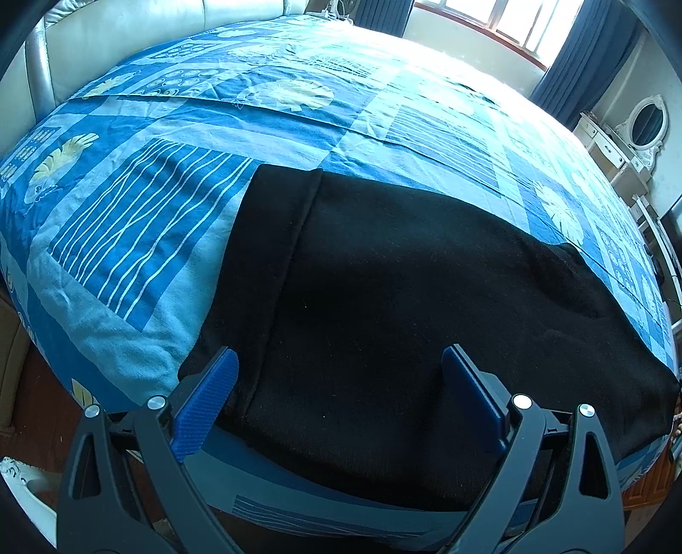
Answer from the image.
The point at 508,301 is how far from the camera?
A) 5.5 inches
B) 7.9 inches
A)

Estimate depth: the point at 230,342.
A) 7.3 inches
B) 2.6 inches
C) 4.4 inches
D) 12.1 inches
C)

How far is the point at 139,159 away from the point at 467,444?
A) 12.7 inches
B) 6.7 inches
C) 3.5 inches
A)

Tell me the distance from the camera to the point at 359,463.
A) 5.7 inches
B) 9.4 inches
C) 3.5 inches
C)

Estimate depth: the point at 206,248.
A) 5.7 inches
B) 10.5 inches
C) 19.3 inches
A)

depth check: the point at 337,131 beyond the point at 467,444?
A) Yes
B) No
A)

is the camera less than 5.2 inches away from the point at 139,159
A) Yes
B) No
B)

